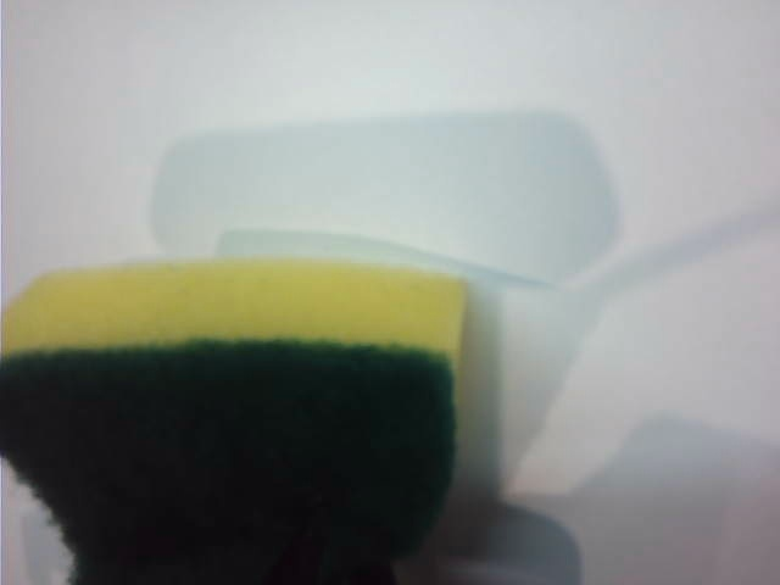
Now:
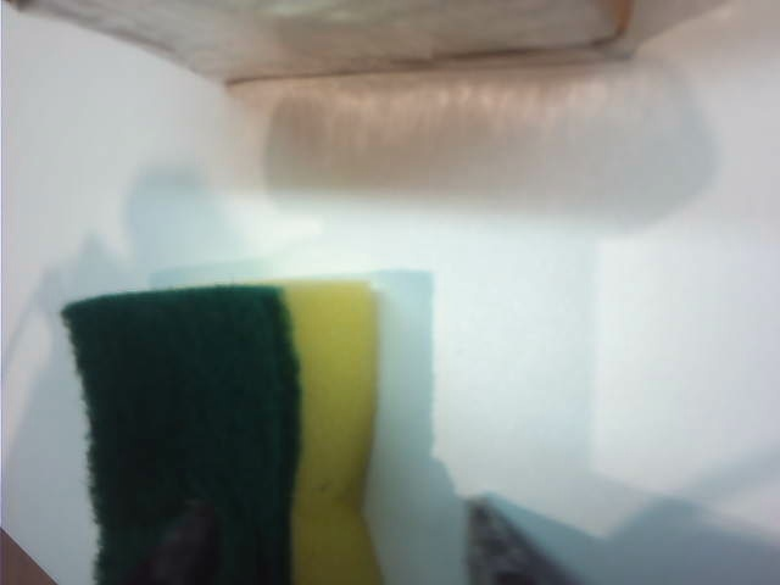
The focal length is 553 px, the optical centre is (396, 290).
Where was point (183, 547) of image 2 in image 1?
on the gripper
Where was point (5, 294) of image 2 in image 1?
out of view
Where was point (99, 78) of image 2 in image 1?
out of view
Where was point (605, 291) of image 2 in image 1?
out of view
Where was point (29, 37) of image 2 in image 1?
out of view
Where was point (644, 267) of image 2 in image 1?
out of view
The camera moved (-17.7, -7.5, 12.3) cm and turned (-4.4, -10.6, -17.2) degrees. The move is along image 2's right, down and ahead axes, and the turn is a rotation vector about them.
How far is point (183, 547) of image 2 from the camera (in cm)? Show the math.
In image 1: it moves with the camera, so can't triangulate
Depth ≈ 8.5 cm
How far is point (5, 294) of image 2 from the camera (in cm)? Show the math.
In image 1: out of view, so can't triangulate
Depth ≈ 23.1 cm
